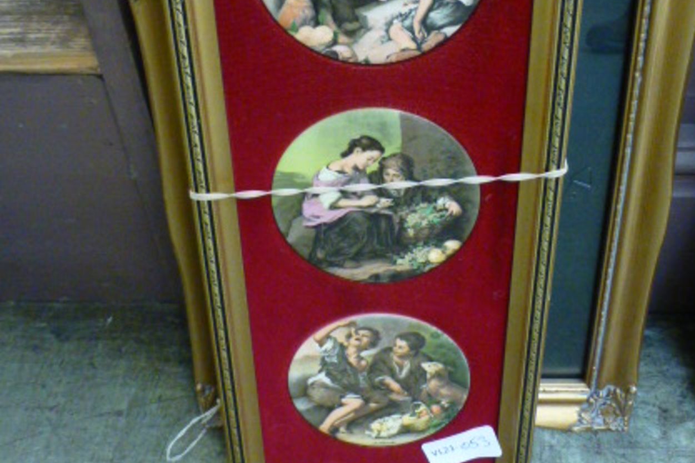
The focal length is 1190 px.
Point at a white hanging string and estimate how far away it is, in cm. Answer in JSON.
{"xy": [384, 185], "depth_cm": 58.6}
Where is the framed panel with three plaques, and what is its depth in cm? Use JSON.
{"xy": [371, 68], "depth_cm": 56.4}
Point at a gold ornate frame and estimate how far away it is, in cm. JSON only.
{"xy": [198, 25], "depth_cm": 54.9}
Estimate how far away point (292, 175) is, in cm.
59.0
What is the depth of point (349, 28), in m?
0.553
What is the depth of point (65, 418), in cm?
72.8
